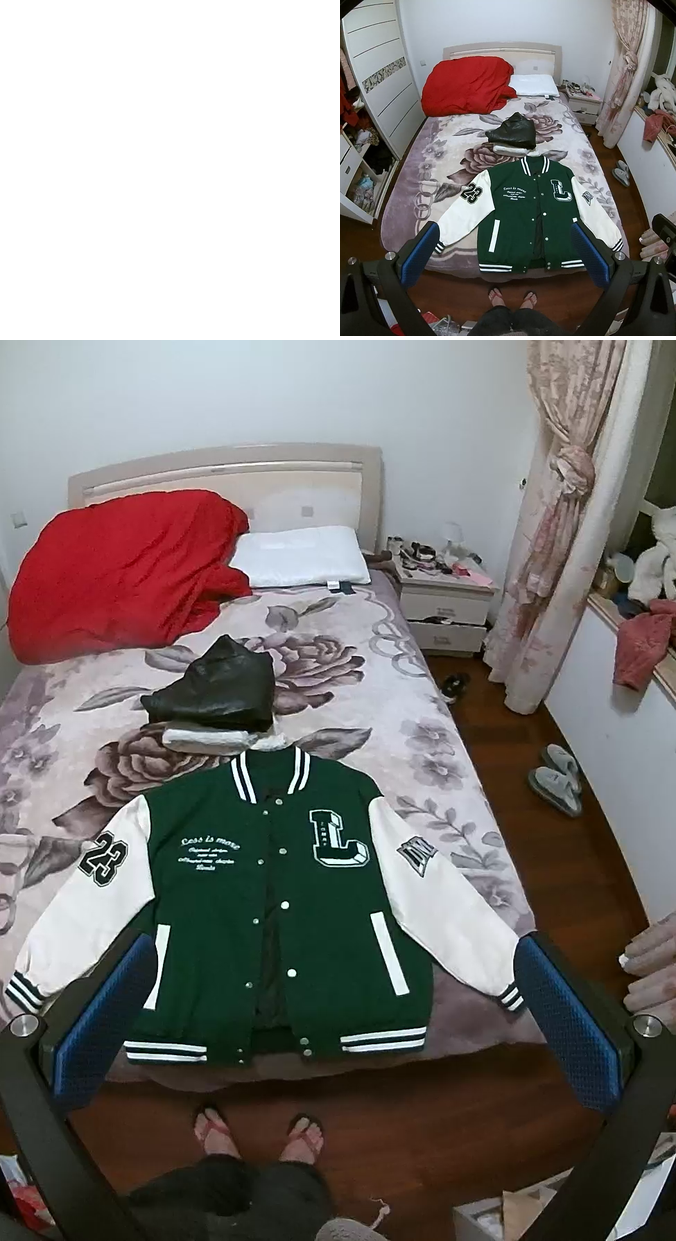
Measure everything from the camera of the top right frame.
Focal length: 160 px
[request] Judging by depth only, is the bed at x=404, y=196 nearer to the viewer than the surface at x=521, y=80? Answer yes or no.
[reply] Yes
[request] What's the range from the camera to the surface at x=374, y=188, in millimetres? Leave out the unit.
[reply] 1176
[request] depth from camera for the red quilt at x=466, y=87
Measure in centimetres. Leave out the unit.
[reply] 118.2
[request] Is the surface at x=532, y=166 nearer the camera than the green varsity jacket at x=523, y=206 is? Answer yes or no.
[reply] No
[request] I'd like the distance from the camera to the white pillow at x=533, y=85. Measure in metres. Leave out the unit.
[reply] 1.440
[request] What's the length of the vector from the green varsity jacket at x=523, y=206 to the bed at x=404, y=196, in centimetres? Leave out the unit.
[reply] 68.8
